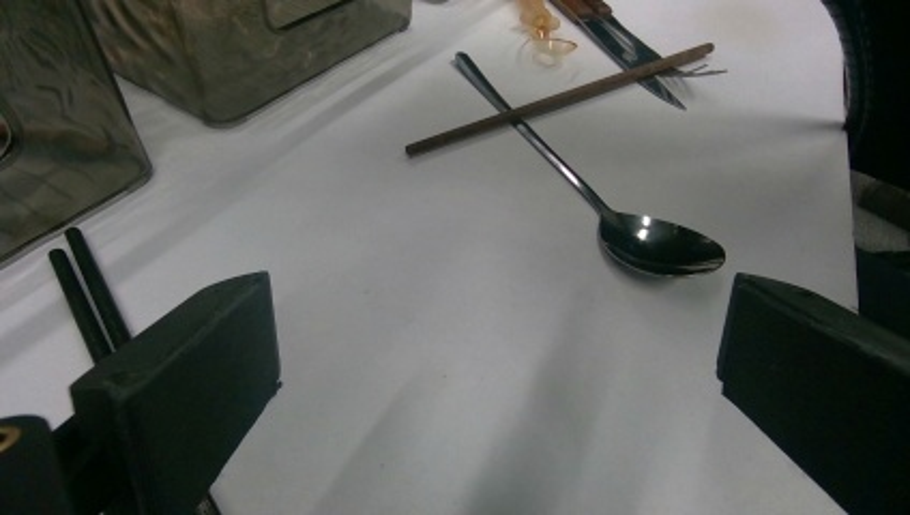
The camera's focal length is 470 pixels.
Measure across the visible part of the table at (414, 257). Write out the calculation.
True size ≈ 30.4 cm
Opposite edges: (99, 257), (853, 257)
Apparent size = 853 - 99 = 754 px
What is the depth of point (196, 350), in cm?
6.3
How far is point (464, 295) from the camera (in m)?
0.17
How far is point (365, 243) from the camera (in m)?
0.17
